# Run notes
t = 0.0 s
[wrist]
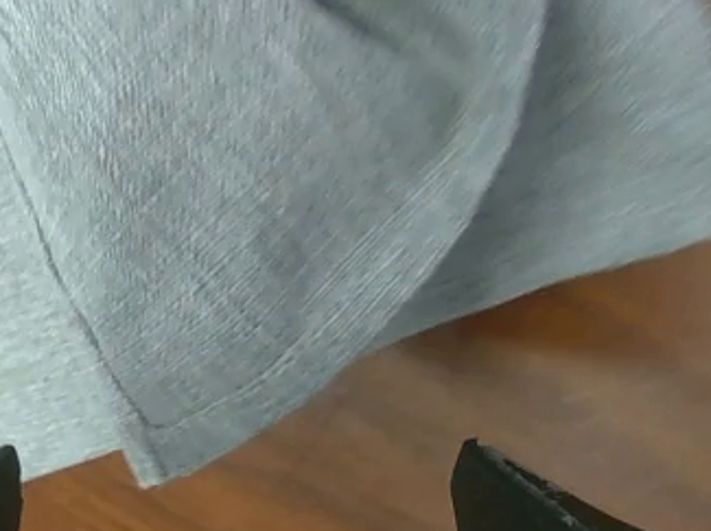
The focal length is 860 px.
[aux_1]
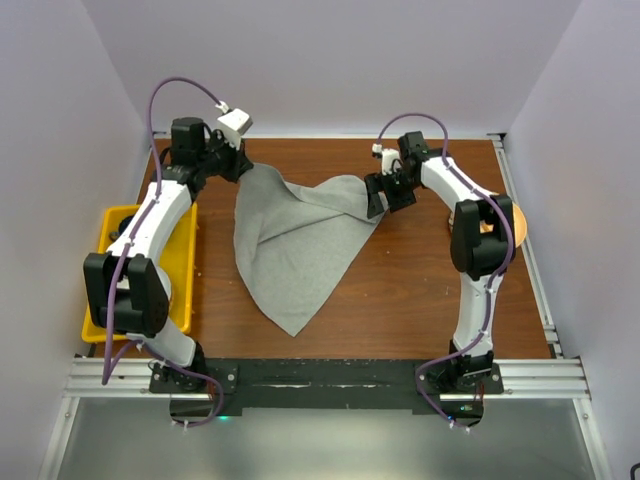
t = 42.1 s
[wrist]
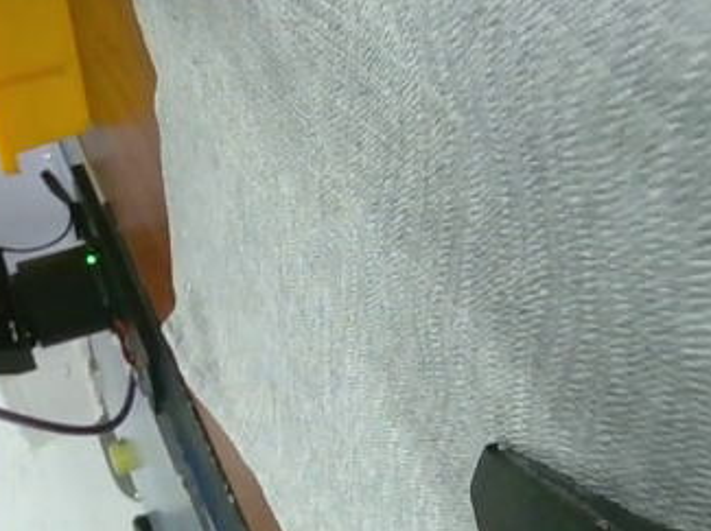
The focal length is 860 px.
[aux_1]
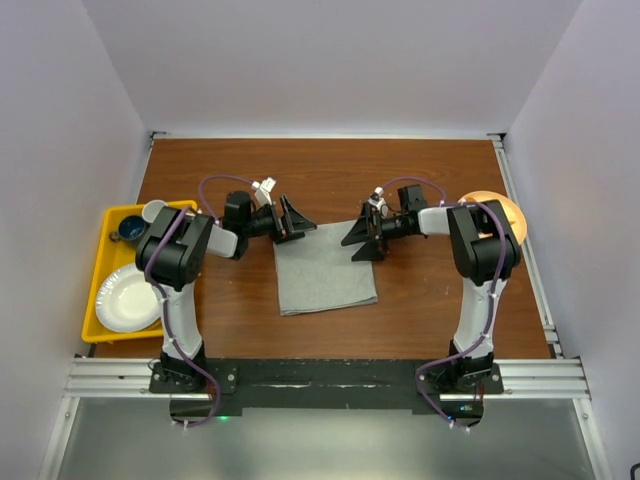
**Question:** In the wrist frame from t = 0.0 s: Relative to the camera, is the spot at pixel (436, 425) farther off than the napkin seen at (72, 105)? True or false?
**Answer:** True.

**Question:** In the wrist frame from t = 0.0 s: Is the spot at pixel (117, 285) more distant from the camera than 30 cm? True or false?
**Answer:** False.

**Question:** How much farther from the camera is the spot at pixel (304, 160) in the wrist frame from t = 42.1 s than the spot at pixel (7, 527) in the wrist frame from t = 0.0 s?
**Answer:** 7.1 cm.

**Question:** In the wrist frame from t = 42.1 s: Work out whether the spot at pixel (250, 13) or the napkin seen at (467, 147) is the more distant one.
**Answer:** The spot at pixel (250, 13).

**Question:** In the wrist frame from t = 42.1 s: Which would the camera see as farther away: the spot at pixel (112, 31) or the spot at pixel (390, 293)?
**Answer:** The spot at pixel (112, 31).

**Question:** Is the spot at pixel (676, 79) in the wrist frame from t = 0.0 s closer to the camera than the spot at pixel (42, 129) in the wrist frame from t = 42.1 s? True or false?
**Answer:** True.

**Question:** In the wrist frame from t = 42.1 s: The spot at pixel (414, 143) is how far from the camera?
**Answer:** Roughly 15.1 cm.

